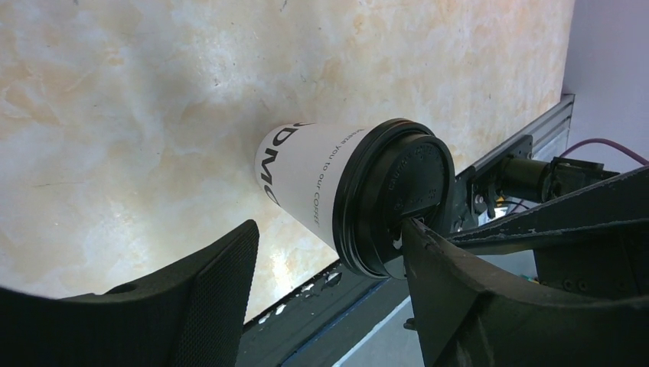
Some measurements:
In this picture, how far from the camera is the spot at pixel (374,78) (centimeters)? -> 30.4
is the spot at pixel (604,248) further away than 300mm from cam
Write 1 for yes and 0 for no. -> 0
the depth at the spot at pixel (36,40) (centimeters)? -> 15.5
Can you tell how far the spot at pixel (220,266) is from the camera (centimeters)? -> 9.7
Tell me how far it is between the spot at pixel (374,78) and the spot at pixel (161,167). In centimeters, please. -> 19.6
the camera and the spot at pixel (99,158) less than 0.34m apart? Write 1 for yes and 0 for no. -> 1
